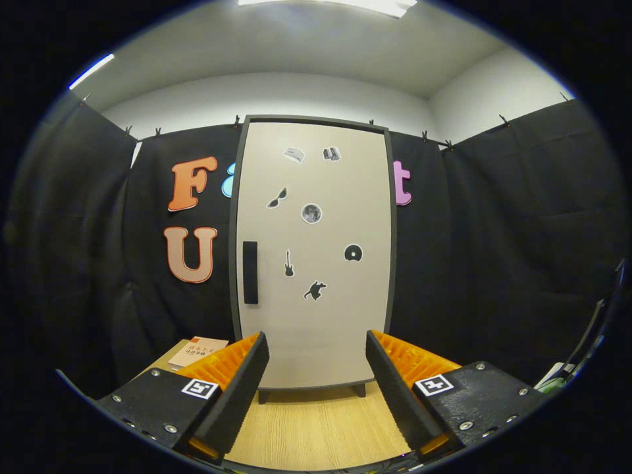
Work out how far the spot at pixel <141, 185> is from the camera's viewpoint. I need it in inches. The camera is 26.1 in from the spot at pixel <141, 185>.
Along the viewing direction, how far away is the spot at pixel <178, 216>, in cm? About 68.3 cm.
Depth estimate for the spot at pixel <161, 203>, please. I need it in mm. Its depth is about 677 mm.
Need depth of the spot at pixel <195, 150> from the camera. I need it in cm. About 70.4 cm from the camera.
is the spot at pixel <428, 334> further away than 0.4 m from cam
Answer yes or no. yes
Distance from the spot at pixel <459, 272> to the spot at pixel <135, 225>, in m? Straight line: 1.509 m.
